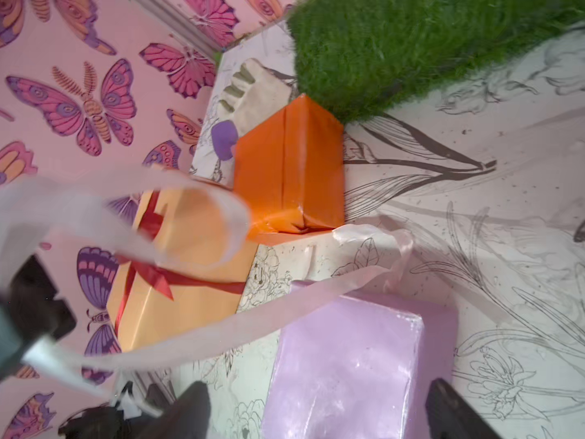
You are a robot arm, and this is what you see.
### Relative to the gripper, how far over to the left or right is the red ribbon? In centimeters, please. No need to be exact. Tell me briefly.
For the red ribbon: 20 cm to the left.

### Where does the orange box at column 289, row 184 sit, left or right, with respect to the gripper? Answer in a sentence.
That's left.

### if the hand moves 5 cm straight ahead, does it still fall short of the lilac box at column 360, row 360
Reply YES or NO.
YES.

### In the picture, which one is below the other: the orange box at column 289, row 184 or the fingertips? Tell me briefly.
In the picture, the fingertips are below the orange box at column 289, row 184.

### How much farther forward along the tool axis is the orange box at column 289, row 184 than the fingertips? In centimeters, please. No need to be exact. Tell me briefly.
Estimated 22 cm.

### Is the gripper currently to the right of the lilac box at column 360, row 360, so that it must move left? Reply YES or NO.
NO.

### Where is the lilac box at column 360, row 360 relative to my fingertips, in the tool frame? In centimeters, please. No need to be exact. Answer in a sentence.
Go 3 cm to the right, 7 cm down and 8 cm forward.

